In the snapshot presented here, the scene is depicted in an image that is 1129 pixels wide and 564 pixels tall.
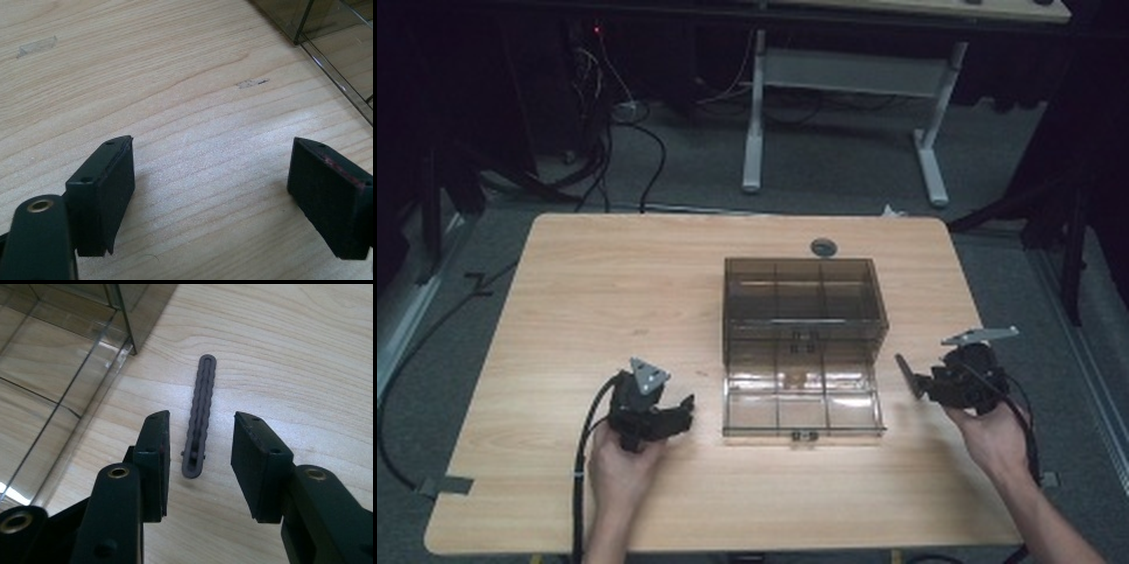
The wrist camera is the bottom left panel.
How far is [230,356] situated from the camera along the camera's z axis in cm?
16.8

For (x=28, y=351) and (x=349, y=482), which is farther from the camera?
(x=28, y=351)

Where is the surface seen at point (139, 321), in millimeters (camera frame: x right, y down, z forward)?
(-28, -60, 148)

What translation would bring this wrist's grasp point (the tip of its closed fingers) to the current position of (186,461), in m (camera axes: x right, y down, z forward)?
(-0.007, 0.014, 0.023)

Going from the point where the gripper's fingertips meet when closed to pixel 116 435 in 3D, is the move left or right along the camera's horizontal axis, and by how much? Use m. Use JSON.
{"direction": "left", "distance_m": 0.048}

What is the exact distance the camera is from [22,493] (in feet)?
0.457

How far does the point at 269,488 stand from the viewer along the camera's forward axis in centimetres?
7.4

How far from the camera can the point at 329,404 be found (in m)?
0.159

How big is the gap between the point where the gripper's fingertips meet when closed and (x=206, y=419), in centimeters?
3.4

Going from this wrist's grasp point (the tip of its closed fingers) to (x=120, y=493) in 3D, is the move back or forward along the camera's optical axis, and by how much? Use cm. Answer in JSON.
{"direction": "back", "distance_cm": 5.0}

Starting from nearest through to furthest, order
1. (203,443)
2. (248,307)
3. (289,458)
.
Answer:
1. (289,458)
2. (203,443)
3. (248,307)

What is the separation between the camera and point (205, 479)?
0.472ft

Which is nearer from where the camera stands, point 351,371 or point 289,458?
point 289,458

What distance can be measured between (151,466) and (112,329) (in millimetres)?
127

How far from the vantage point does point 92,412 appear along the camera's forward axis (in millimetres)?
155

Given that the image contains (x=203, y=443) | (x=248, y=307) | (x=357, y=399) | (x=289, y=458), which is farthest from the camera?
(x=248, y=307)

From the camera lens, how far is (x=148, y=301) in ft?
0.496

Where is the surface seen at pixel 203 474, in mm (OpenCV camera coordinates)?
(10, 29, 145)

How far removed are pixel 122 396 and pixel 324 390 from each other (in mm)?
128

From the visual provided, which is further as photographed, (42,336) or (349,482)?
(42,336)

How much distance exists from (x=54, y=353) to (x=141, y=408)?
0.072 meters

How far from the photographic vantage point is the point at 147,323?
0.528 feet

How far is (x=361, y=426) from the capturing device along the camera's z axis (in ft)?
0.509

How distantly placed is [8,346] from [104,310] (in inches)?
3.20

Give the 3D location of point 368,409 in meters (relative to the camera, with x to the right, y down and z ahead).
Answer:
(0.113, -0.009, 0.159)

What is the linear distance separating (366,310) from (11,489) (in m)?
0.260

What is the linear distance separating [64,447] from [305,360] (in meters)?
0.162
